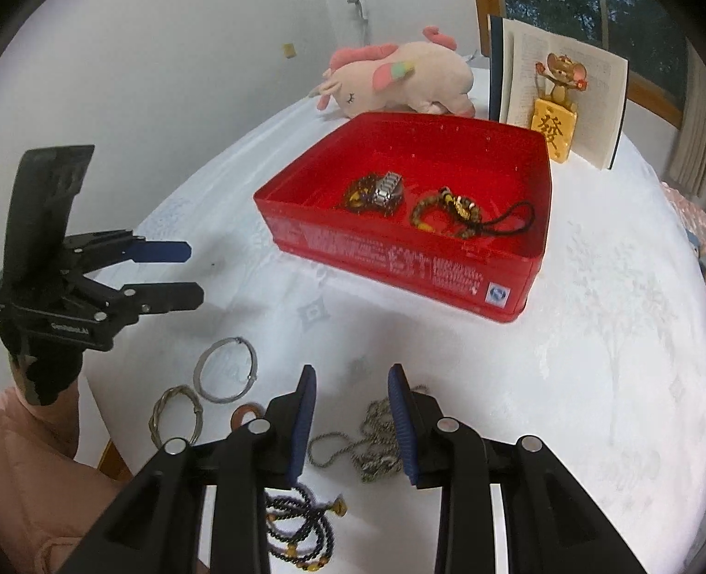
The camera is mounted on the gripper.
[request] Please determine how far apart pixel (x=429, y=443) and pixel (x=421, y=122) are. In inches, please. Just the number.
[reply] 14.4
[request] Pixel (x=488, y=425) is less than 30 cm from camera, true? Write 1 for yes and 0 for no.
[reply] 1
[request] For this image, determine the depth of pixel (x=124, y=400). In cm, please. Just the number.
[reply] 21.6
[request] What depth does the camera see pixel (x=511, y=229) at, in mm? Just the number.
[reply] 246
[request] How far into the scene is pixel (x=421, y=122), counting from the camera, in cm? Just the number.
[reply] 32.1
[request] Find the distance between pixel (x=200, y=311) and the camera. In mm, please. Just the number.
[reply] 266
